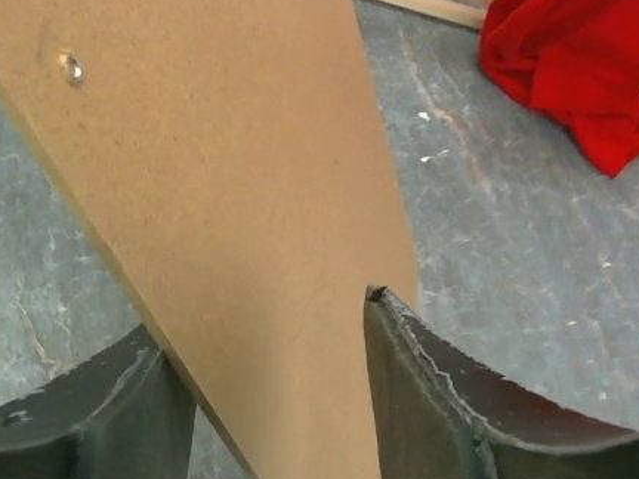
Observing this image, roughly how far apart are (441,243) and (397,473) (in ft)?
1.34

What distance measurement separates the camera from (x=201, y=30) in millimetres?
131

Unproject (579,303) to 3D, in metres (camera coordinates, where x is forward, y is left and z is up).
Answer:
(0.537, -0.213, -0.053)

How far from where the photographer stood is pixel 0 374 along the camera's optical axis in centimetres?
35.7

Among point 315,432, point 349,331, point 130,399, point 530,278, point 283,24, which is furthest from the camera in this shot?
point 530,278

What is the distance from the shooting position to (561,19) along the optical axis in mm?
509

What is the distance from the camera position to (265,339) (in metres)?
0.14

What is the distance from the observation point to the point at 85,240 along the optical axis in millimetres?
408

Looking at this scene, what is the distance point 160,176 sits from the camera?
0.346 ft

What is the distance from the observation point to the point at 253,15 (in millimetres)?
167

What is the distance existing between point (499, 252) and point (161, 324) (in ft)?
1.52

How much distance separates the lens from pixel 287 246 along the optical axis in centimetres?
16.7

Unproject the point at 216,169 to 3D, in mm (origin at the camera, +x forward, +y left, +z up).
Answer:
(128, 21, 14)

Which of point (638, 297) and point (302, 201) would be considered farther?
point (638, 297)

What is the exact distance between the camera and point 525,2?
506 millimetres

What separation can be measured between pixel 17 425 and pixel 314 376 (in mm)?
110

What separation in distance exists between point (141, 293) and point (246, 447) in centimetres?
4.5

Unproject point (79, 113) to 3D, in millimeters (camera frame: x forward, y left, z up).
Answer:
(85, 33, 17)

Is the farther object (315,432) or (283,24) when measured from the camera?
(283,24)

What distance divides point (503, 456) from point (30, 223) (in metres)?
0.40

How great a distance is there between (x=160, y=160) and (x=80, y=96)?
0.02 m

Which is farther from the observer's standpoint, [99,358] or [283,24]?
[283,24]

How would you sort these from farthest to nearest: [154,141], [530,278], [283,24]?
1. [530,278]
2. [283,24]
3. [154,141]
